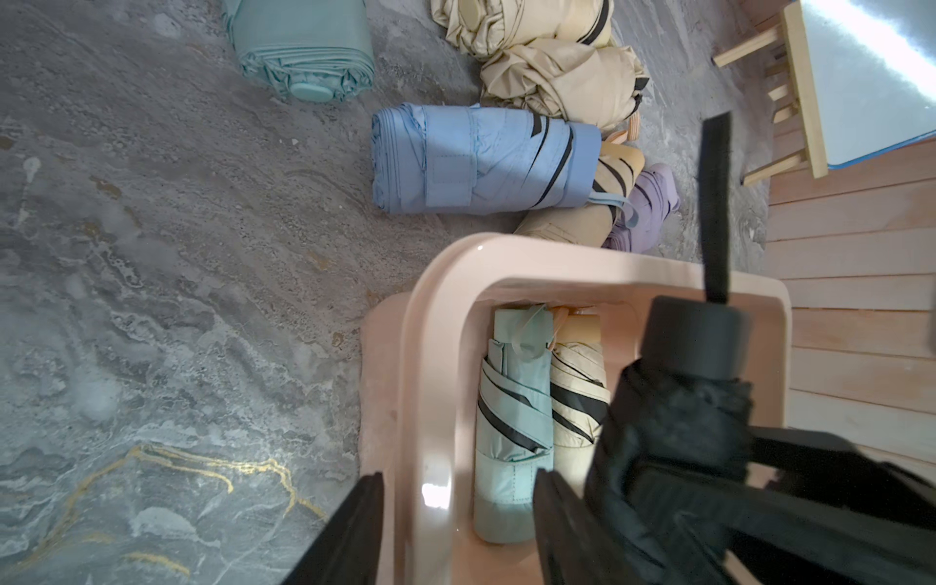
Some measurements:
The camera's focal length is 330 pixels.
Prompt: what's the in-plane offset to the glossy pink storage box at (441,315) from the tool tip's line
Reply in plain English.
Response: To point right at the glossy pink storage box at (441,315), I need to shift 5 mm to the left and 44 mm up.

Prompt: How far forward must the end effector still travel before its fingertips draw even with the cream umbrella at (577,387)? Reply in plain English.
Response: The gripper's remaining advance to be level with the cream umbrella at (577,387) is 105 mm.

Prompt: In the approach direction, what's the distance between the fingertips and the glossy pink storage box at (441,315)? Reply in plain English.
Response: Along the gripper's pointing direction, the glossy pink storage box at (441,315) lies ahead of the fingertips by 15 mm.

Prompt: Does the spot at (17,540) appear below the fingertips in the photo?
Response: Yes.

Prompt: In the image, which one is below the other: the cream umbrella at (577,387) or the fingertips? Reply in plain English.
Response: In the image, the fingertips are below the cream umbrella at (577,387).

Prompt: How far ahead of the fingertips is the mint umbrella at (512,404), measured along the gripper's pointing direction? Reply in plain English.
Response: In the gripper's forward direction, the gap from the tips to the mint umbrella at (512,404) measures 90 mm.

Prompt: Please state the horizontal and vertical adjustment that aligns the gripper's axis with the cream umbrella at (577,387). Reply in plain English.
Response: The in-plane displacement from the gripper axis to the cream umbrella at (577,387) amounts to 78 mm to the right and 58 mm down.

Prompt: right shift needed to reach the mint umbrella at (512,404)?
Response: yes

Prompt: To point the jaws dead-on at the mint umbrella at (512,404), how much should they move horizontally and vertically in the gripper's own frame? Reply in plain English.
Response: The alignment correction needed for the mint umbrella at (512,404) in the gripper frame is 32 mm to the right and 57 mm down.

